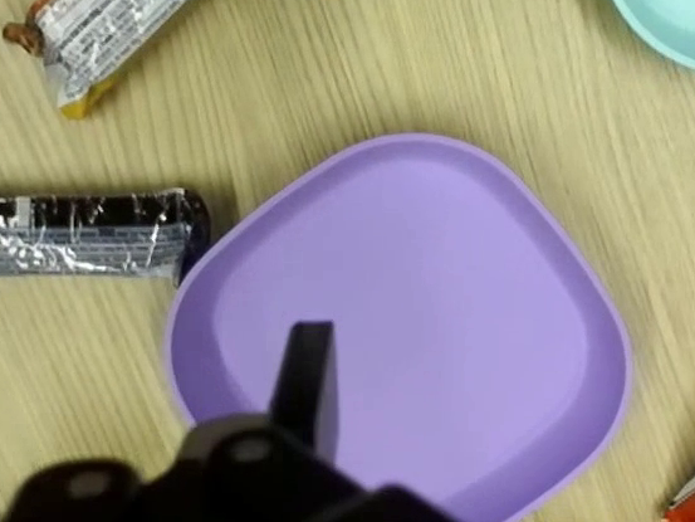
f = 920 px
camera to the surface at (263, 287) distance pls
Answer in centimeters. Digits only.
42.6

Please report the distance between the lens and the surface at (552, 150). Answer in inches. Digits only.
15.9

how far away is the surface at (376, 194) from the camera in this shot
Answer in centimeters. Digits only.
40.9

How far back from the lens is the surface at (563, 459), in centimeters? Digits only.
42.1

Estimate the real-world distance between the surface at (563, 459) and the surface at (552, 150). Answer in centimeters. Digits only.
14.3

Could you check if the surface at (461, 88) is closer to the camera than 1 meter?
yep

